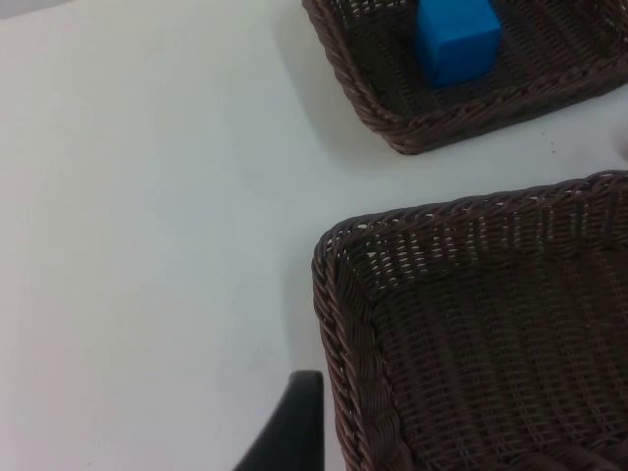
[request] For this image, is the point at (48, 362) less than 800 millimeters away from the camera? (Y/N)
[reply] Y
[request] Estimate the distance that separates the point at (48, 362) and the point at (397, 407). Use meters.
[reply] 0.242
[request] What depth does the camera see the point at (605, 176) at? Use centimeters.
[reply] 39.9
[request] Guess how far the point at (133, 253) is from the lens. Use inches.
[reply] 18.1
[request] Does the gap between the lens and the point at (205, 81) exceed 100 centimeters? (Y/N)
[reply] N
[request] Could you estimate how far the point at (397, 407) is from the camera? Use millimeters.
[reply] 385
